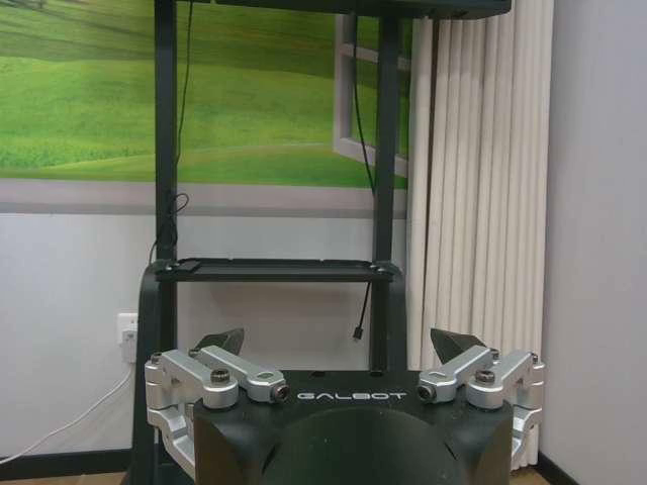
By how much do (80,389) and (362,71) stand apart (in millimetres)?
1128

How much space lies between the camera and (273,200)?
1060 millimetres

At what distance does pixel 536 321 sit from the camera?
41.43 inches

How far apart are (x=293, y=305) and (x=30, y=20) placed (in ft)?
3.102

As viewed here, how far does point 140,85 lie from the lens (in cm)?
98.3

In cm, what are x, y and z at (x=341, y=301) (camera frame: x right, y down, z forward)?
(6.1, 15.7, 111.1)

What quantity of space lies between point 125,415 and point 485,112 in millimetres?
1223

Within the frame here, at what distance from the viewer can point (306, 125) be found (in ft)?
3.463

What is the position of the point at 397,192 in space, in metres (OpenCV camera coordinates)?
(0.220, -0.150, 1.114)

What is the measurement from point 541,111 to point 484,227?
329 millimetres

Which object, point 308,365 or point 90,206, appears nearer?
point 90,206

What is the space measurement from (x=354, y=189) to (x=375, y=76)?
1.024ft

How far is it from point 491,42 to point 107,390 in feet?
4.354

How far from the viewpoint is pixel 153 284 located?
0.807 meters

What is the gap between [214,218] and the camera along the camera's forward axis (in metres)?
1.042

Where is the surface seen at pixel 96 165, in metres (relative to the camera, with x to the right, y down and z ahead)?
(-0.558, -0.202, 0.984)

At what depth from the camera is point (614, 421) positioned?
0.887 meters

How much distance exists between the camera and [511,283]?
1032 millimetres

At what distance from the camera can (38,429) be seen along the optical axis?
1022 mm

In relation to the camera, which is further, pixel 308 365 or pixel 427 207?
pixel 308 365
